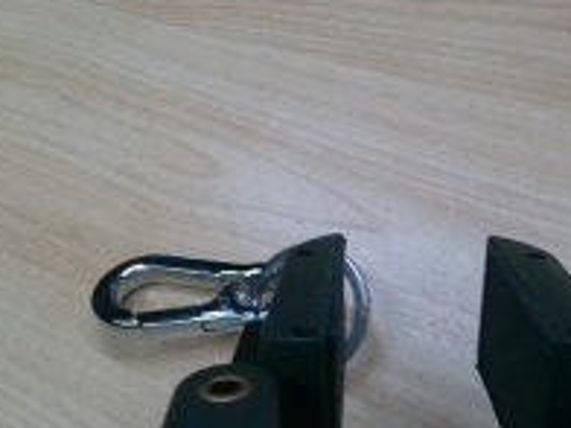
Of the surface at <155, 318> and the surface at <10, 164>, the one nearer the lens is the surface at <155, 318>.
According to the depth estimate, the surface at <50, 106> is 8.2 in from the camera.
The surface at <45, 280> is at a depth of 6.6 in.
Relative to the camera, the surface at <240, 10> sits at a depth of 8.4 in.
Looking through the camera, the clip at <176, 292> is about 6.2 in away.
